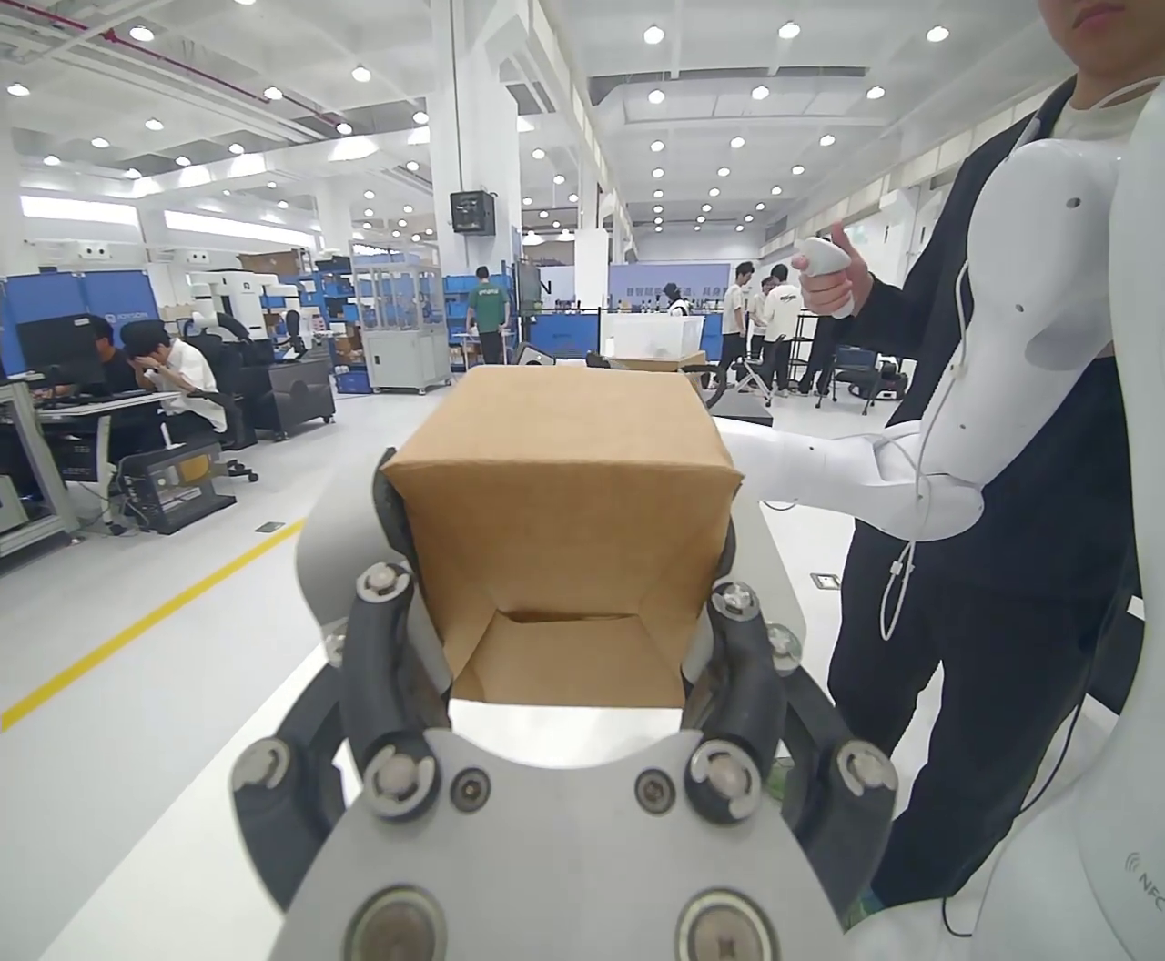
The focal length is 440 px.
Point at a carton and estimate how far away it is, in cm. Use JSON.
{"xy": [568, 501], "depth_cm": 9.9}
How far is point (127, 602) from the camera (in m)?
1.797
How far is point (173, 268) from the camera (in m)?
5.577
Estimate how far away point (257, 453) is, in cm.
380.0
